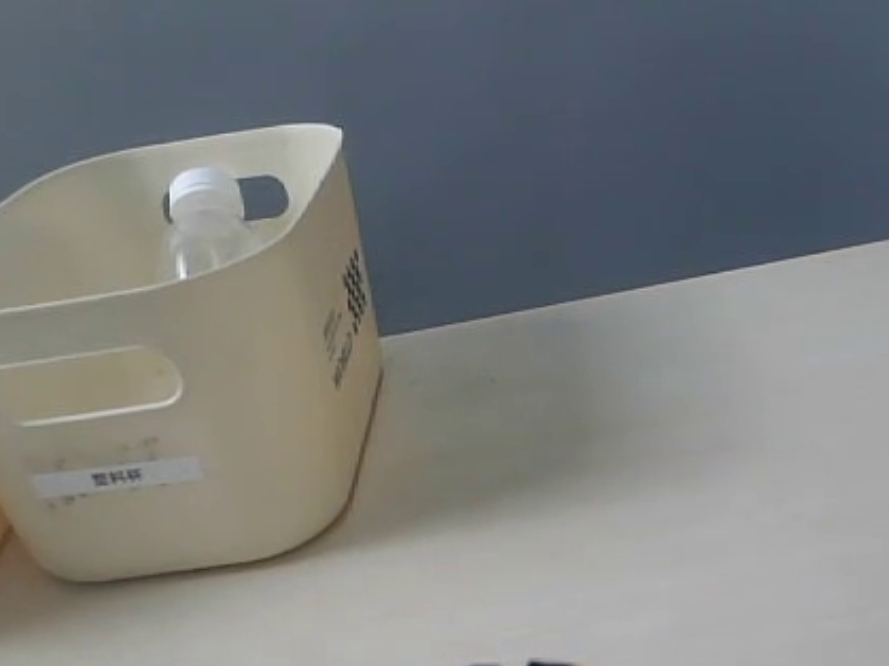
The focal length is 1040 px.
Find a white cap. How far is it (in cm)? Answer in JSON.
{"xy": [200, 187], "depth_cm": 60.2}
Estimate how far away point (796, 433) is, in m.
0.510
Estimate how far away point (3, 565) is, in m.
0.521
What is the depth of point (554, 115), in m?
0.926
